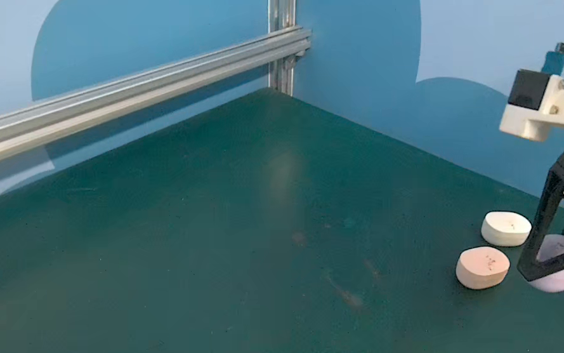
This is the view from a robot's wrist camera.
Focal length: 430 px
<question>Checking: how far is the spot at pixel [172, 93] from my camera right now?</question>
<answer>61.1 cm</answer>
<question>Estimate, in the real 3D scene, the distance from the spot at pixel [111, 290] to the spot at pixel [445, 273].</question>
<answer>33.7 cm</answer>
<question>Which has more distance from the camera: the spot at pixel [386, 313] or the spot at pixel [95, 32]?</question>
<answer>the spot at pixel [95, 32]</answer>
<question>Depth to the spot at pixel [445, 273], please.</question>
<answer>44.4 cm</answer>
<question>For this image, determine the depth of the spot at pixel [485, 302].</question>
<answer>40.9 cm</answer>
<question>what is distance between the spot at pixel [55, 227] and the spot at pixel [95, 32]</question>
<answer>22.0 cm</answer>
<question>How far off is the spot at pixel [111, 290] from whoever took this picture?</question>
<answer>42.3 cm</answer>
